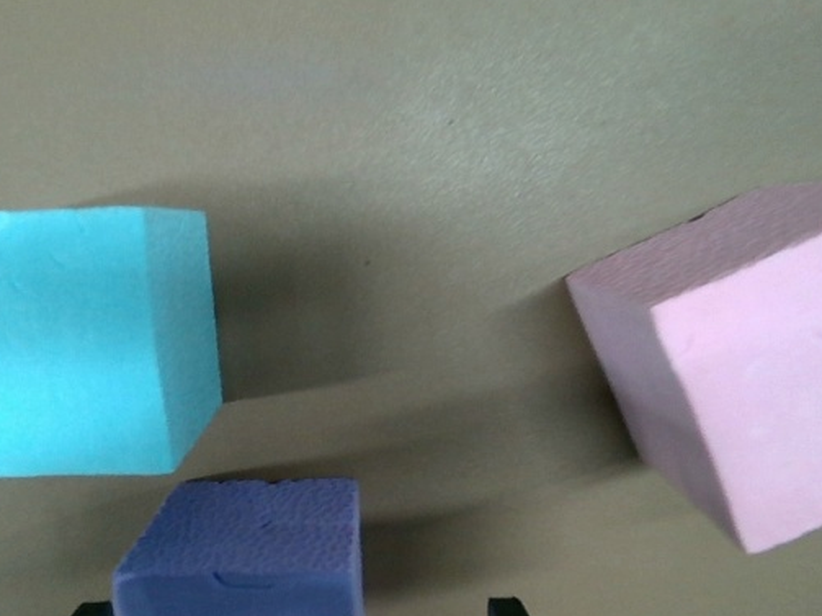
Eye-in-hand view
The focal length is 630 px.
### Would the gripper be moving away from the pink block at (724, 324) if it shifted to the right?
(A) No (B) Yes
A

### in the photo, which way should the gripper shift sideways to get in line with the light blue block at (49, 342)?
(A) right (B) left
B

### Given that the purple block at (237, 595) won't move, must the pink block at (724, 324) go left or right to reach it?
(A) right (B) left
B

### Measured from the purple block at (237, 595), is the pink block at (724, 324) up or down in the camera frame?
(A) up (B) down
A

